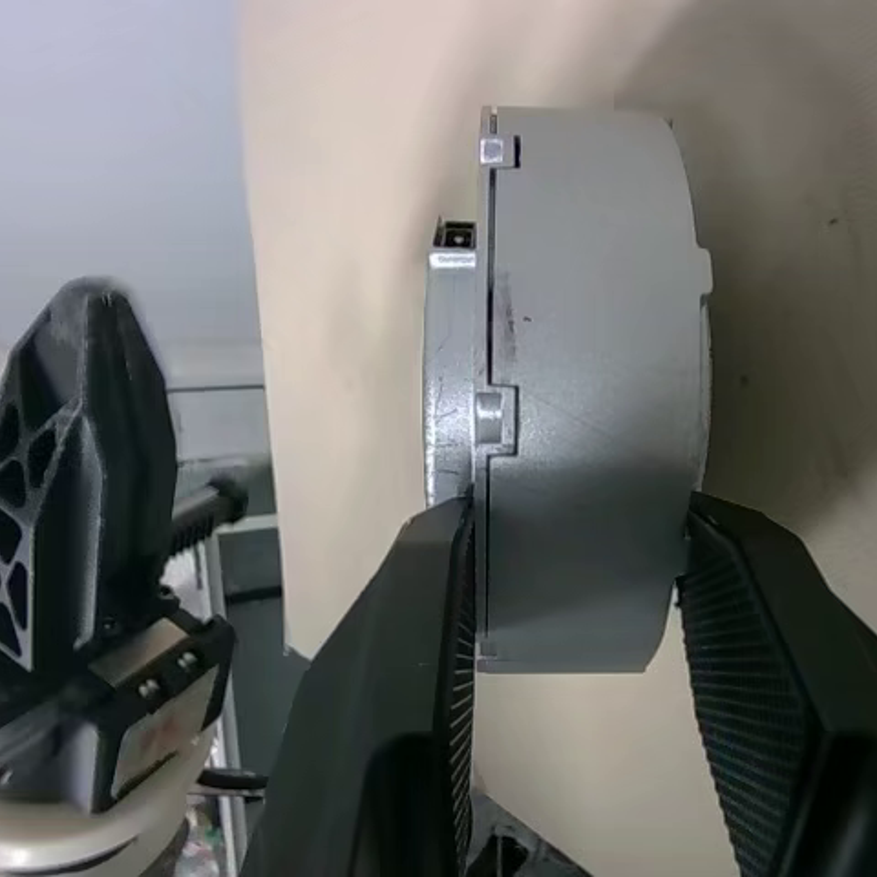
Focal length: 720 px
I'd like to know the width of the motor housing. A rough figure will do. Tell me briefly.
Just about 35 millimeters.

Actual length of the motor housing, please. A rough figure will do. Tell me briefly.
It measures roughly 78 millimeters.

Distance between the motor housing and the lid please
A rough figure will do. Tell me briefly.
The distance is about 19 millimeters.

